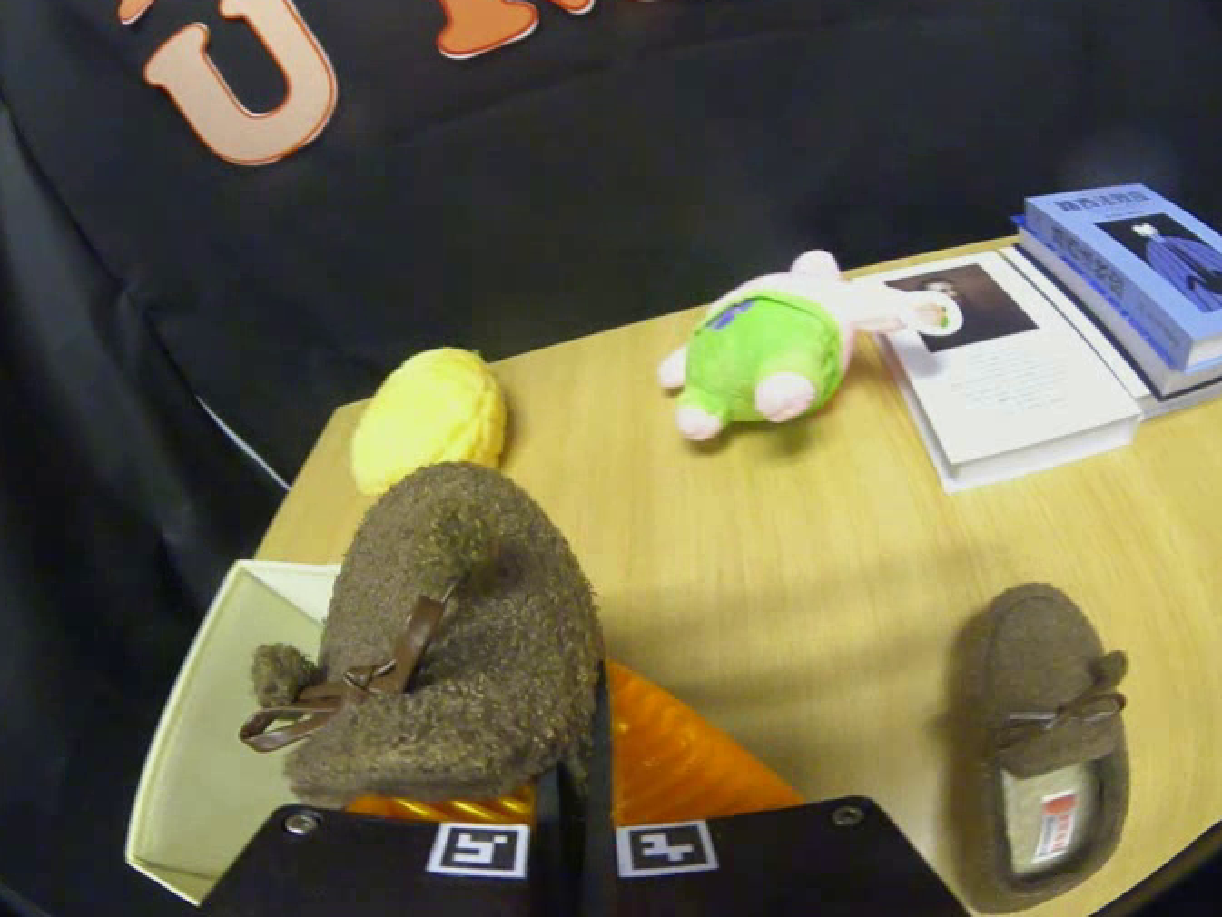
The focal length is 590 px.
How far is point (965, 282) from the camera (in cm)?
45.2
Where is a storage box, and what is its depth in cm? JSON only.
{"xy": [197, 758], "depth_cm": 21.0}
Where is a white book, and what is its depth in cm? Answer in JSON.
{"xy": [1005, 367], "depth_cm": 36.1}
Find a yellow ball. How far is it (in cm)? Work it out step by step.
Pixel: (429, 416)
Opposite edges: (351, 437), (504, 397)
Size in the image = √((504 − 351)² + (437 − 397)²) = 158 px
Physical size ≈ 14.9 cm
Depth = focal length × physical size / size in the image = 590 × 14.9 / 158 = 55.6 cm
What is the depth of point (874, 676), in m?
0.28
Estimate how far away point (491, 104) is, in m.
0.57
